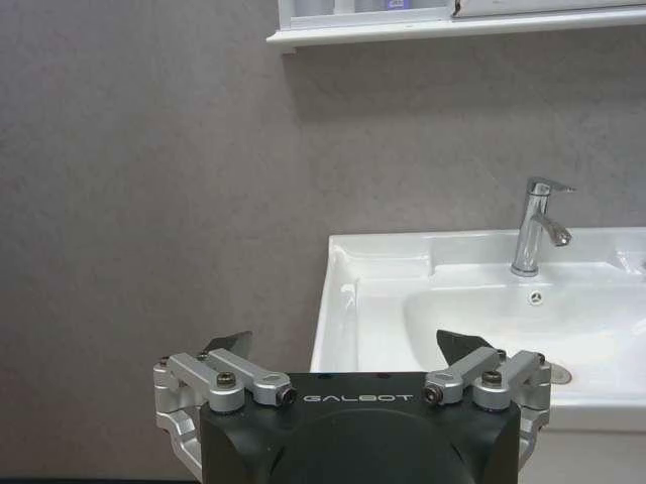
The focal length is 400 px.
<question>Camera-to-washbasin seen at (385,281) range? Give it in inches.</question>
<answer>31.5</answer>
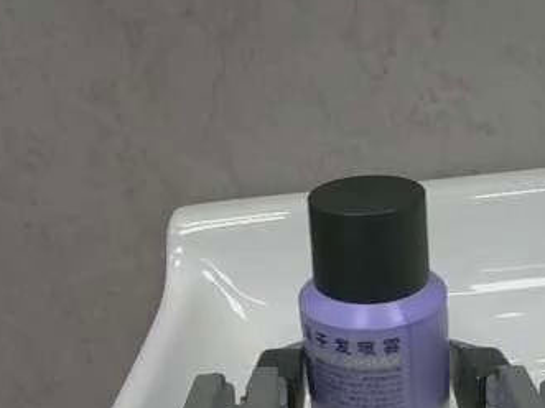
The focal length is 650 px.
<question>Camera-to-small lilac bottle seen at (374,323) range? Give it in inches.</question>
<answer>6.9</answer>
